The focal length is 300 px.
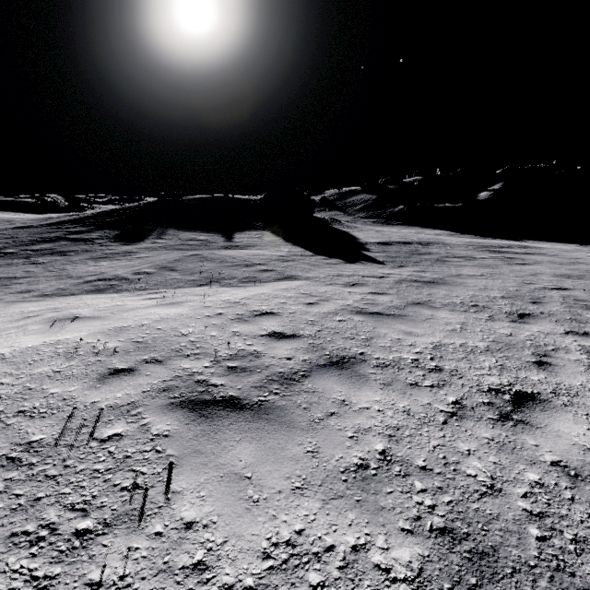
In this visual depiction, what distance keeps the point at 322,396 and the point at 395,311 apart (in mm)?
3872

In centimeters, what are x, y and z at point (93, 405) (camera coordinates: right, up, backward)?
(-202, -110, -296)

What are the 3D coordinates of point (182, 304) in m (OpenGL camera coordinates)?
(-2.39, -0.21, -6.30)

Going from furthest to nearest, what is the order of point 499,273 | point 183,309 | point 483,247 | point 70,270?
1. point 483,247
2. point 70,270
3. point 499,273
4. point 183,309

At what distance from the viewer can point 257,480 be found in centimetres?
229

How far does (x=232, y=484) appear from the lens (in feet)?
7.34

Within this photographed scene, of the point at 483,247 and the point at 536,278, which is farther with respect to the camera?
the point at 483,247

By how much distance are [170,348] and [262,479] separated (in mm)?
2546

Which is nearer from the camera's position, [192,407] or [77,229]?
[192,407]

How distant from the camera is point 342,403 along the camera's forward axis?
3297mm

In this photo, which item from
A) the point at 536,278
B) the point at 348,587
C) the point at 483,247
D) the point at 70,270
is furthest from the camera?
the point at 483,247

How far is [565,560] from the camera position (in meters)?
1.87

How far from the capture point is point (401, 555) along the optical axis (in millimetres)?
1857

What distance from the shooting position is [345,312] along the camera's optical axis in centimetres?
630

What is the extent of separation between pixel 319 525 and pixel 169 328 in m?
3.74

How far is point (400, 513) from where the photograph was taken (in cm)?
211

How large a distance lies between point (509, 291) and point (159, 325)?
30.4ft

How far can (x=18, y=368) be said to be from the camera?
3.45m

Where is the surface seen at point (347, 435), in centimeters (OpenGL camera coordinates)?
(50, -134, -281)

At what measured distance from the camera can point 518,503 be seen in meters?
2.22

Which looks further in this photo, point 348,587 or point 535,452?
point 535,452

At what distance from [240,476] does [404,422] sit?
5.60ft

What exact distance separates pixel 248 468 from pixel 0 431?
217cm
